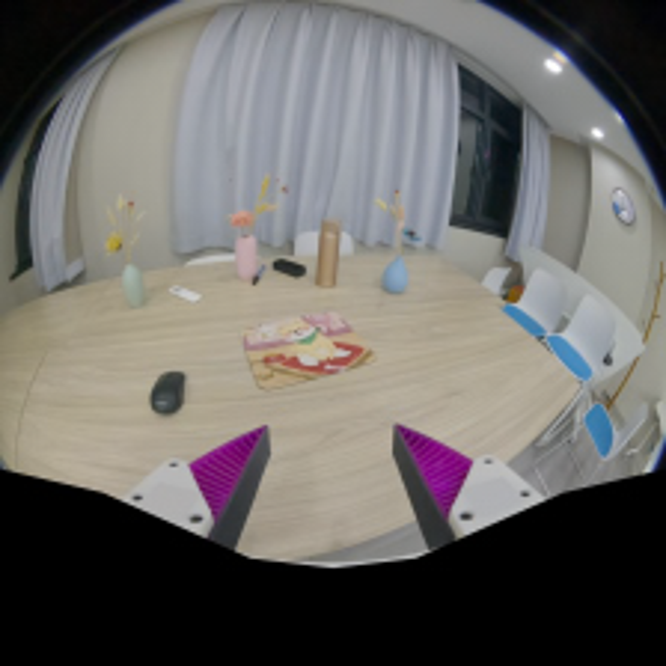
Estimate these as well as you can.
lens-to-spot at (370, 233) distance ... 1.47 m
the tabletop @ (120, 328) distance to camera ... 0.53 m
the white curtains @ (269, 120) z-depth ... 0.95 m
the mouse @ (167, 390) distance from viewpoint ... 0.37 m
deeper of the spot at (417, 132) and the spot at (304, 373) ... the spot at (417, 132)
